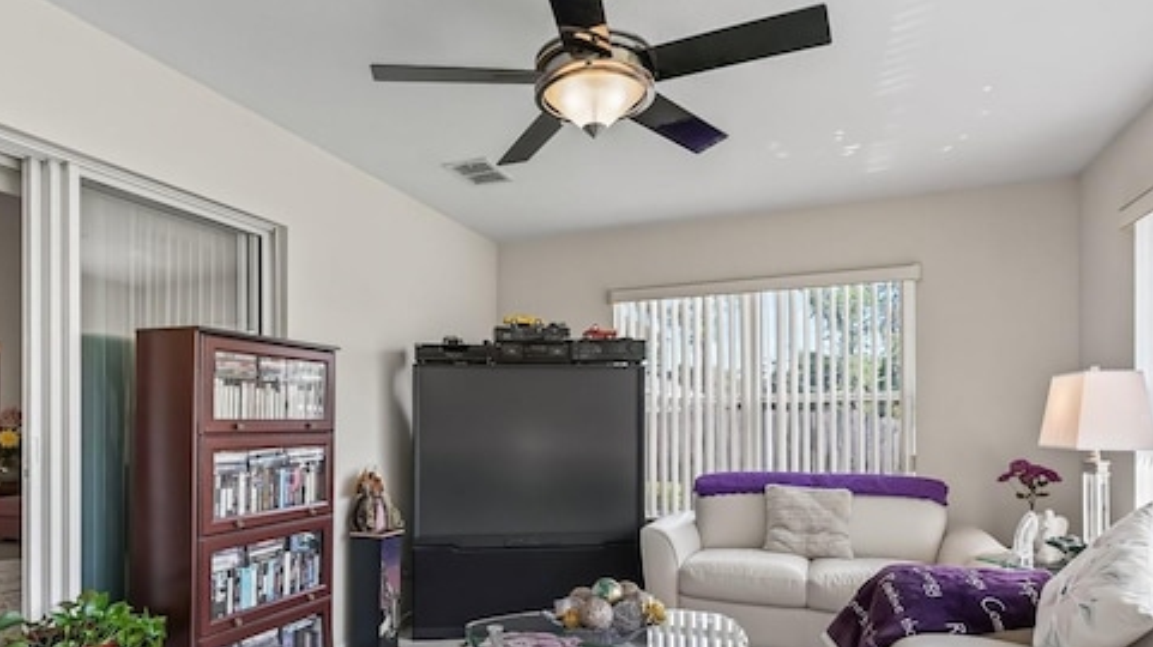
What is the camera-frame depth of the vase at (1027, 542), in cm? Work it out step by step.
Edge pixels: (1030, 509), (1021, 567)
True size across the view ≈ 25.3 cm
Size in pixels = √((1030 − 1021)² + (567 − 509)²) = 59 px
Focal length ≈ 690 px
Distance from the camera = focal length × true size / size in pixels = 690 × 25.3 / 59 = 295.9 cm
